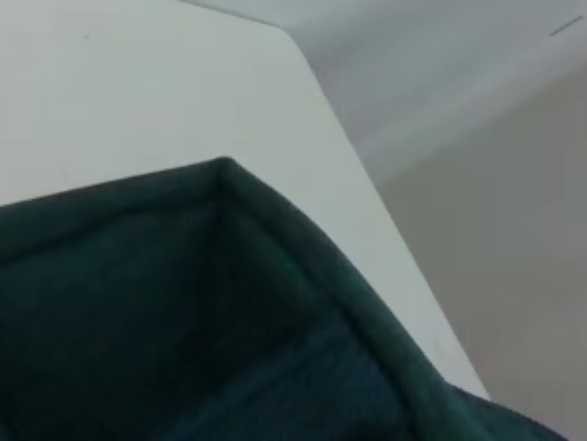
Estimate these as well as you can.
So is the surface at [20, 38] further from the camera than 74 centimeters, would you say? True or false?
False.
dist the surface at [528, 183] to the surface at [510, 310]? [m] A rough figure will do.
I'd say 0.18 meters.
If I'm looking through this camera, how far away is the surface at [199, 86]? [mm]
It's roughly 737 millimeters from the lens.
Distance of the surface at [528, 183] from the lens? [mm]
Maybe 1647 millimeters.
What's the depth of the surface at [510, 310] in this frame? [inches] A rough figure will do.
Around 67 inches.
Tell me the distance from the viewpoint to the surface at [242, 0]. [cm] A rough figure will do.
Roughly 83 centimeters from the viewpoint.
